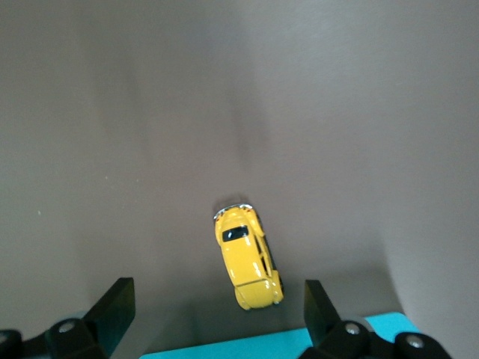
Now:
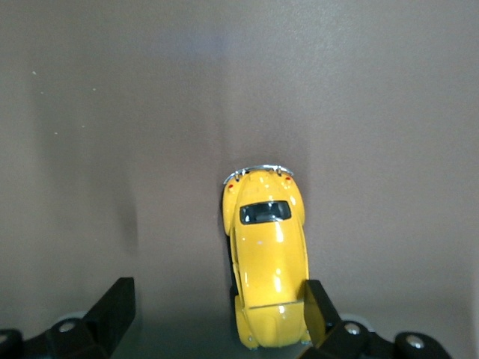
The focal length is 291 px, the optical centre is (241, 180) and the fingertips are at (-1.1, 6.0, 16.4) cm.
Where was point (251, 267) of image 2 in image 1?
[232, 263]
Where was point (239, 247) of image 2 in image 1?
[224, 255]
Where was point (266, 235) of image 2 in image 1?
[238, 245]
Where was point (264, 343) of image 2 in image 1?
[253, 306]
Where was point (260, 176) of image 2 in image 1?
[233, 211]
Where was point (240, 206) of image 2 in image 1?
[222, 232]
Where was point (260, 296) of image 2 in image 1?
[241, 279]
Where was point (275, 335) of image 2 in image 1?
[256, 300]
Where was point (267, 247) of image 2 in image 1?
[240, 252]
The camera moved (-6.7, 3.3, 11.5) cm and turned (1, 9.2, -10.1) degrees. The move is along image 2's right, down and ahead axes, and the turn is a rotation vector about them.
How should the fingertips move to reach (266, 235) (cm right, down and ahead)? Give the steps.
Same point in image 1: (238, 245)
Lens distortion: small
With the camera's turn undone = (238, 245) rotated by (-1, -9.2, 10.1) degrees = (179, 246)
Disparity in x = 179 - 266 = -87 px
Pixels from centre = 179 - 241 = -62 px
Depth = (focal length * move right - pixels from centre * move ahead) / disparity = (291 * (-6.7) - (-62) * 11.5) / (-87) = (-1949.7 - (-713)) / (-87) = -1236.7 / (-87) = 14.2 cm
Right of the camera = (x - centre x) * depth / focal length = (266 - 241) * 14.2 / 291 = 1.2 cm
Down from the camera = (y - centre y) * depth / focal length = (235 - 180) * 14.2 / 291 = 2.7 cm
From the fingertips = (right, down, depth) - fingertips = (1.2, 2.7, 14.2) - (-1.1, 6.0, 16.4) = (2.3, -3.3, -2.2) cm
Between the fingers? no
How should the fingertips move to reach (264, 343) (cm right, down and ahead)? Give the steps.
Same point in image 1: (253, 306)
Lens distortion: small
With the camera's turn undone = (253, 306) rotated by (-1, -9.2, 10.1) degrees = (183, 310)
Disparity in x = 183 - 264 = -81 px
Pixels from centre = 183 - 241 = -58 px
Depth = (focal length * move right - pixels from centre * move ahead) / disparity = (291 * (-6.7) - (-58) * 11.5) / (-81) = (-1949.7 - (-667)) / (-81) = -1282.7 / (-81) = 15.8 cm
Right of the camera ≈ 1.3 cm
Down from the camera ≈ 9.0 cm
From the fingertips = (right, down, depth) - fingertips = (1.3, 9.0, 15.8) - (-1.1, 6.0, 16.4) = (2.4, 3.0, -0.6) cm
Between the fingers? no
